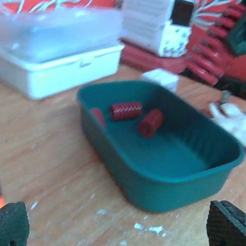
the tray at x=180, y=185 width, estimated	0.242 m.
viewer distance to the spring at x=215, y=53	0.179 m.
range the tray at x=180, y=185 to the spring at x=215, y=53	0.151 m.
